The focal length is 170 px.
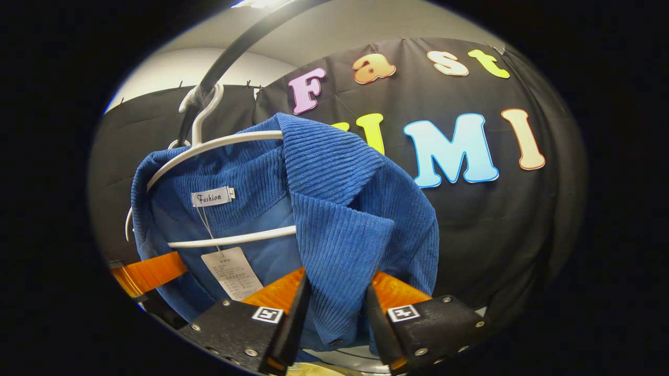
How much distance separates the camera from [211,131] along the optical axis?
2.493 ft

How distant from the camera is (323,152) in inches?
4.16

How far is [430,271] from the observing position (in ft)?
0.430

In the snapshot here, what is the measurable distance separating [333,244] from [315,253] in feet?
0.053

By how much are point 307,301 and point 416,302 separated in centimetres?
7.6

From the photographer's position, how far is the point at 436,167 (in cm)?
55.2

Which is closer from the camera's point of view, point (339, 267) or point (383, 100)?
point (339, 267)

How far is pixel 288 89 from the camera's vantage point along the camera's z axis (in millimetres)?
826

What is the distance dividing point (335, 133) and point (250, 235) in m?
0.117

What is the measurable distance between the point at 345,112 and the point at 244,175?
742 millimetres

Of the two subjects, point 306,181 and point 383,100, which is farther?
point 383,100

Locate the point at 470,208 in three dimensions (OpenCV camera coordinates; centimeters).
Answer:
(51.3, 7.2, 48.7)

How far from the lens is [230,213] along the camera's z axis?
4.97 inches

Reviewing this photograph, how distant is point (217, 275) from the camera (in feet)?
0.409

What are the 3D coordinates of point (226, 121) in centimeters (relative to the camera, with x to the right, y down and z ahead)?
(-71.7, -52.3, 82.5)

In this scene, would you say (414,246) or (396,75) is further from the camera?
(396,75)

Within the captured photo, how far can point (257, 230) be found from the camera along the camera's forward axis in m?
0.132
